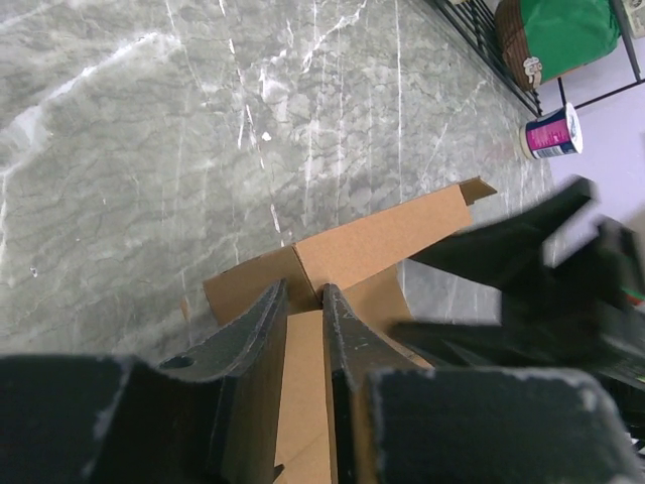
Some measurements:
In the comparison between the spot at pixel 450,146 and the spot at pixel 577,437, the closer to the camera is the spot at pixel 577,437.
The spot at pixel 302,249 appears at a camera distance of 14.5 cm.
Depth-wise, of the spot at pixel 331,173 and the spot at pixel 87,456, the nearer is the spot at pixel 87,456.
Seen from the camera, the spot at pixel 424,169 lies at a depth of 36.9 cm.
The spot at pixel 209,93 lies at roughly 22.0 cm from the camera.
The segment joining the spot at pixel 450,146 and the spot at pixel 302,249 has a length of 32.2 cm.
